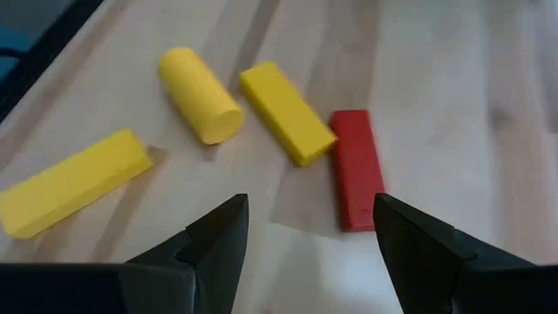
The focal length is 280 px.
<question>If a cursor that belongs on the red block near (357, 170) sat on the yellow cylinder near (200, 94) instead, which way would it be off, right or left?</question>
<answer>left</answer>
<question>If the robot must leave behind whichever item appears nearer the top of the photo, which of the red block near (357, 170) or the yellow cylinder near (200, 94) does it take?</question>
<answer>the red block</answer>
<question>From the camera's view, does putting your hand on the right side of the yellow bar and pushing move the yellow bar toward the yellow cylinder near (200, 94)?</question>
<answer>yes</answer>
